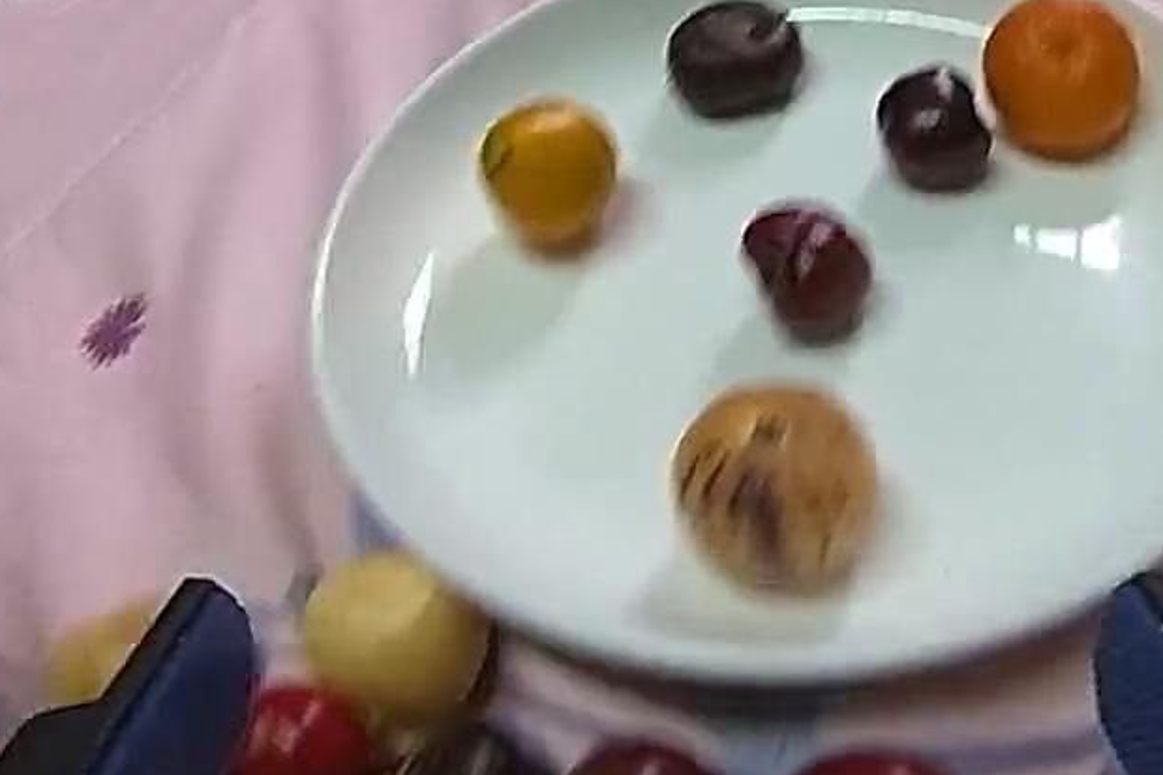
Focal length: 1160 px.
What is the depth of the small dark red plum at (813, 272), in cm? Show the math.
Actual size ≈ 3.6 cm
Edge pixels: (781, 207), (846, 338)
Size in pixels = √((846 - 781)² + (338 - 207)²) = 146 px
Depth = focal length × actual size / size in pixels = 1160 × 3.6 / 146 = 28.6 cm
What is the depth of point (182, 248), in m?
0.36
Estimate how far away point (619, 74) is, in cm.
36.7
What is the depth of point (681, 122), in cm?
35.7
